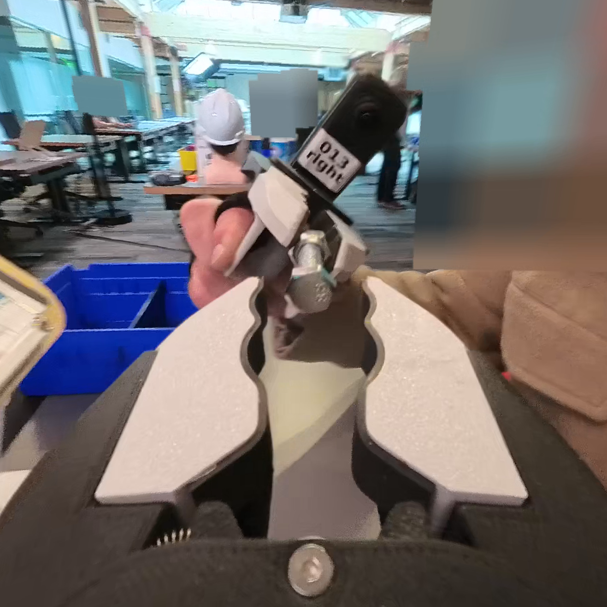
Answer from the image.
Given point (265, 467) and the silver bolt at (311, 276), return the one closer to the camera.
Of point (265, 467) and the silver bolt at (311, 276), the one in front from the camera's view is point (265, 467).
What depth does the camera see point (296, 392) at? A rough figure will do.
Seen from the camera, point (296, 392) lies at a depth of 49 cm.
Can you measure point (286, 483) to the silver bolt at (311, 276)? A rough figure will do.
The segment joining point (286, 483) and the silver bolt at (311, 276) has a length of 30 cm.
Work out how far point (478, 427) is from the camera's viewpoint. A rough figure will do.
The depth of point (478, 427) is 7 cm.
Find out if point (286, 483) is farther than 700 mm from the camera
No.
